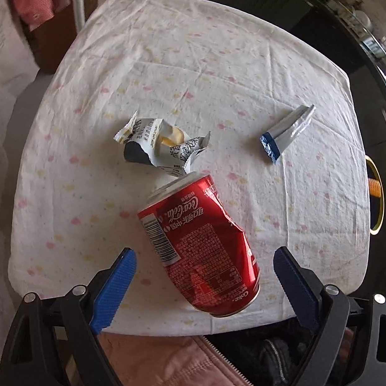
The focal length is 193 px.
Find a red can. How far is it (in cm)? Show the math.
Pixel: (201, 248)
Opposite edges: (165, 268), (241, 228)
Size in the image = sqrt((241 - 165)^2 + (268 - 228)^2) = 86 px
True size: about 6.3 cm
Depth = focal length * true size / size in the image = 193 * 6.3 / 86 = 14.1 cm
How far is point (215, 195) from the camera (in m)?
0.134
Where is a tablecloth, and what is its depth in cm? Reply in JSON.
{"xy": [204, 66], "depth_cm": 21.7}
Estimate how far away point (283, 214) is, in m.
0.221
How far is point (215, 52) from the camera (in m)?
0.227
